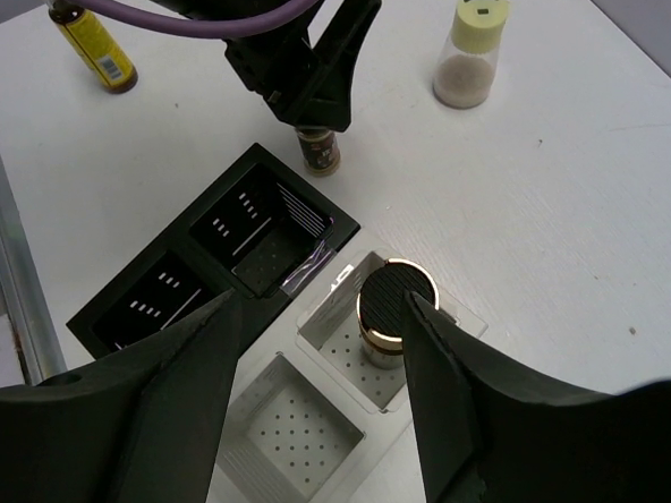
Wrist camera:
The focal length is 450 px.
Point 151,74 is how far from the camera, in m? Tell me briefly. From the lens, point 151,74 is about 0.537 m away.
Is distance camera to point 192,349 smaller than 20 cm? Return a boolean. True
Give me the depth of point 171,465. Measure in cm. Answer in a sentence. The estimated depth of point 171,465 from the camera is 8.9 cm.
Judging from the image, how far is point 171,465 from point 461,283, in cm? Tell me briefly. The distance from point 171,465 to point 461,283 is 36.8 cm.
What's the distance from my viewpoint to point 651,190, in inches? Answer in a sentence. From where the picture was taken, point 651,190 is about 17.2 in away.
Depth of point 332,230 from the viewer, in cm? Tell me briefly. The camera is separated from point 332,230 by 31.2 cm.
